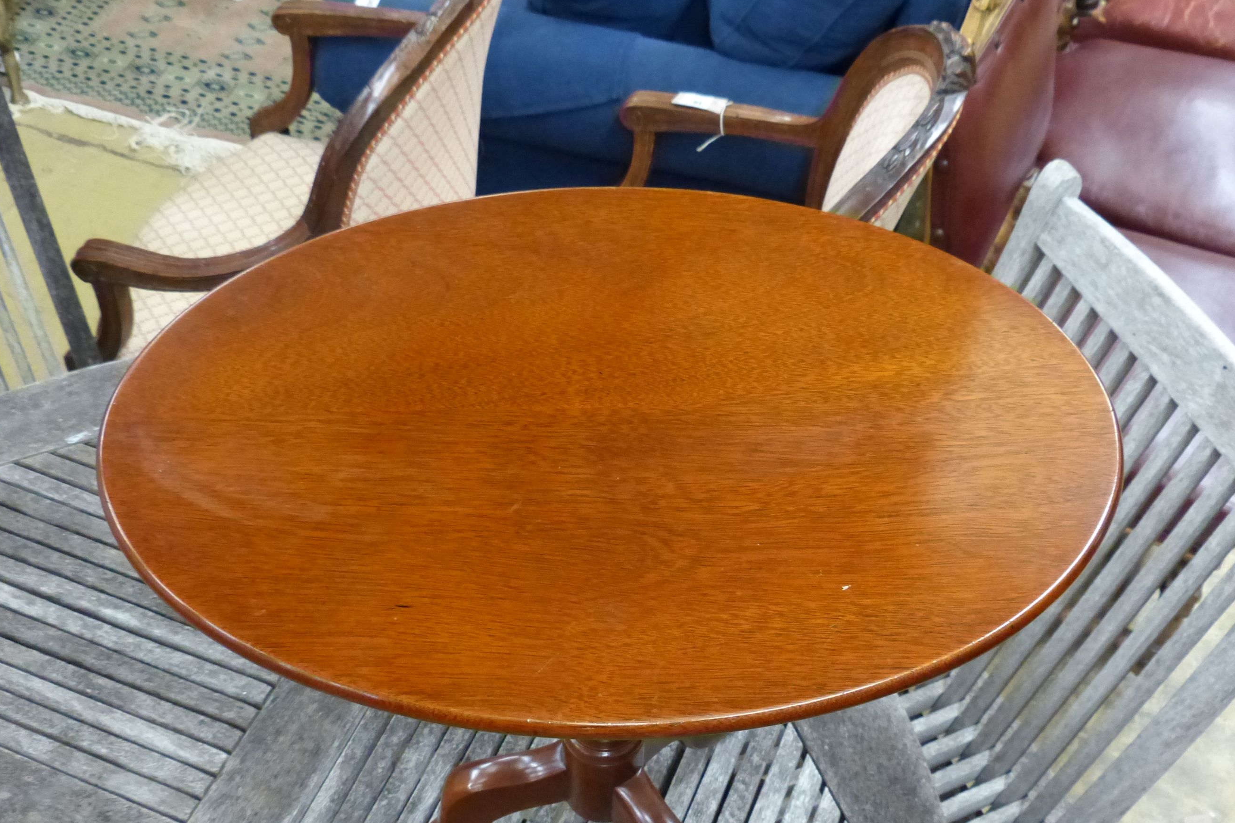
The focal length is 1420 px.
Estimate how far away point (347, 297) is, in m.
1.171
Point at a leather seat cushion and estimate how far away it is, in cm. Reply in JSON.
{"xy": [1189, 145], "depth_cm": 216.1}
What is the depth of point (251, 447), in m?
1.047
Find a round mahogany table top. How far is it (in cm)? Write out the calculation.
Position in the image: (612, 466)
Opposite edges: (101, 466), (1116, 459)
Size in pixels = √((1116 - 101)² + (466 - 459)²) = 1015 px
Actual size ≈ 74.7 cm
Distance from the camera = focal length · actual size / size in pixels = 1420 · 74.7 / 1015 = 104.5 cm
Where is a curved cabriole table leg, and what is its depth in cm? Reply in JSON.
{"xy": [454, 819], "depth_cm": 121.1}
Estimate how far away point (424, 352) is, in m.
1.130
